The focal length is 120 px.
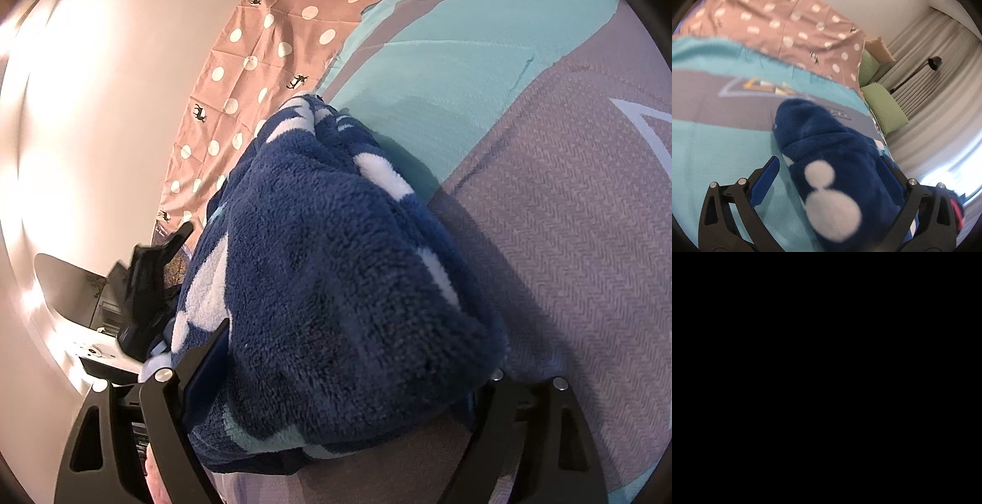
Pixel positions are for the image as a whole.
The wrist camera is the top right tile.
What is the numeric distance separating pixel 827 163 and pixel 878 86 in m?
1.25

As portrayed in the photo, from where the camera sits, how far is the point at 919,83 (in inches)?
36.01

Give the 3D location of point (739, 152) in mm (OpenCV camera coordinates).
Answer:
(-108, 36, 114)

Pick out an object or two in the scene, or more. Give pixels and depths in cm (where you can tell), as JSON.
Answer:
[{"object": "pink polka-dot sheet", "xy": [798, 35], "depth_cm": 56.9}, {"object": "navy fleece garment", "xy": [839, 155], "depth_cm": 11.6}, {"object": "black floor lamp", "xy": [933, 62]}]

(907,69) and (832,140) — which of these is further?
(907,69)

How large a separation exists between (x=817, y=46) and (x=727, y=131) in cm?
75.2

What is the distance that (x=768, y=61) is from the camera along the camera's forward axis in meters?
0.40

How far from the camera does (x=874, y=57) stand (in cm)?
110.0

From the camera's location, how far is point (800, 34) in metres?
0.58

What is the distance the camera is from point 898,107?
97.6 cm

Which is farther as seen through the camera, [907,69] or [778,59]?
[907,69]

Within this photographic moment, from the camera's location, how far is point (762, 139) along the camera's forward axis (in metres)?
0.15

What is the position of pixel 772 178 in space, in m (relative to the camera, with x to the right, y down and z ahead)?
(-0.049, 0.049, 0.090)

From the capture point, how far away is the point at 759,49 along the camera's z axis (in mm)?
362

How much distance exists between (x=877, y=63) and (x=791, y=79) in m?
1.11

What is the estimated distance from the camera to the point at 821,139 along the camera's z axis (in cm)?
12.3

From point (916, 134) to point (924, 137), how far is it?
3.65 inches

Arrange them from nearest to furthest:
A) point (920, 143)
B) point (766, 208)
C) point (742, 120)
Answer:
point (766, 208) < point (742, 120) < point (920, 143)
